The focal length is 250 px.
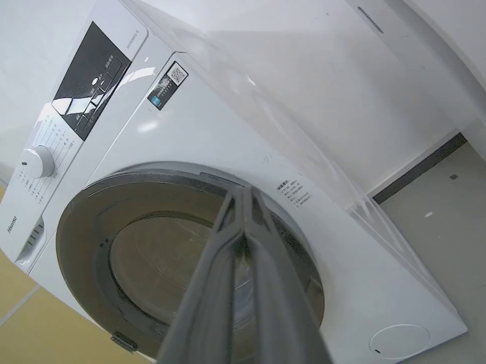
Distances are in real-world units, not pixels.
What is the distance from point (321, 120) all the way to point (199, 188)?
59.0cm

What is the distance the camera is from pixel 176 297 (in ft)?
1.819

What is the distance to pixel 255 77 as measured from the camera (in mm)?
770

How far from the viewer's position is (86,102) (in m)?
0.371

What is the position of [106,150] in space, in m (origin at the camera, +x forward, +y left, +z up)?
(0.395, 0.220, 0.051)

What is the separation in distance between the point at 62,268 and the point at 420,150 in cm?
102.2

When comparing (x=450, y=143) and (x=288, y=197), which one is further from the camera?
(x=450, y=143)

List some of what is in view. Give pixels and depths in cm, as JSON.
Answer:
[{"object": "white washing machine", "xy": [220, 126], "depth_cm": 34.3}]

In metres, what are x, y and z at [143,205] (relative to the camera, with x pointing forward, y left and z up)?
(0.391, 0.157, -0.038)

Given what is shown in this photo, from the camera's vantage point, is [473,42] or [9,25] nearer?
[473,42]

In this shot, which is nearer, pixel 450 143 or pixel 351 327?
pixel 351 327

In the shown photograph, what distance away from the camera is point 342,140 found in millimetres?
822

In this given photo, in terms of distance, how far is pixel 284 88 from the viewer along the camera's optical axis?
0.774m

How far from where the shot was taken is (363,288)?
43.4cm

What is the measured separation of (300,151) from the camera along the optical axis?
1.552ft

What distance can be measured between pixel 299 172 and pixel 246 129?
0.097 meters

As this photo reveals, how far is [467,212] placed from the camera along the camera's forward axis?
0.644m

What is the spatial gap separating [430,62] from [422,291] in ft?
1.412
